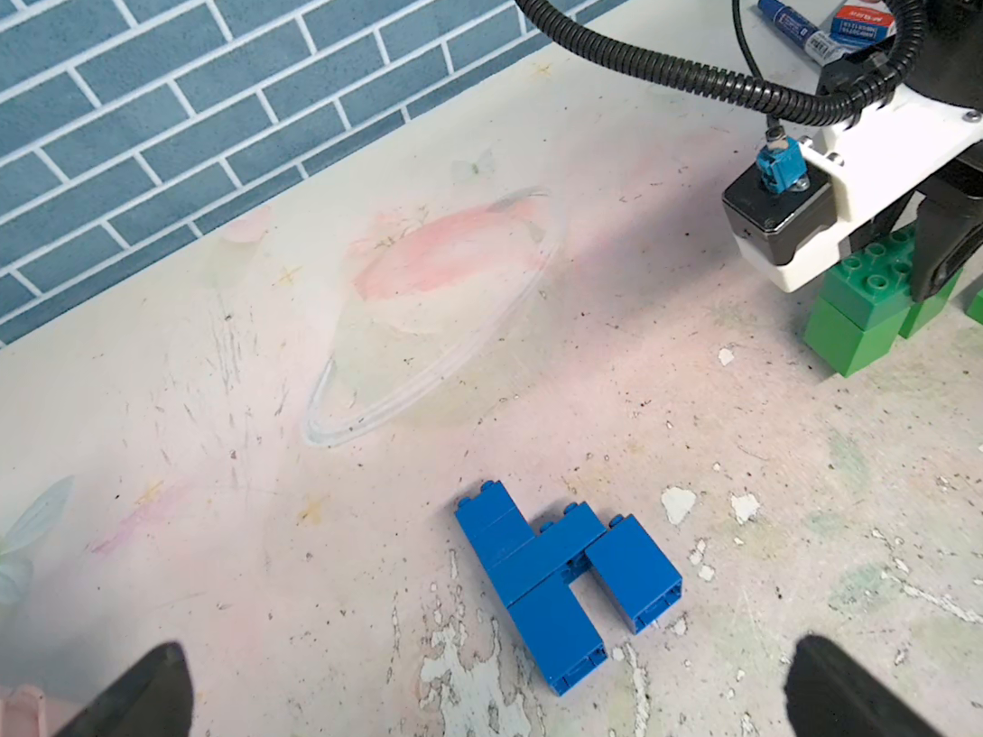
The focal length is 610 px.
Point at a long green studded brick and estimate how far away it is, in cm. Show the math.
Pixel: (866, 289)
Edge pixels: (861, 250), (898, 317)
Apparent size = √((898 - 861)² + (317 - 250)²) = 77 px
Physical size ≈ 3.8 cm
Depth = focal length · physical size / apparent size = 610 · 3.8 / 77 = 30.1 cm
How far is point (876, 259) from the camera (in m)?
0.31
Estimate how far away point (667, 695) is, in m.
0.29
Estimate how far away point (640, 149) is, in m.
0.52
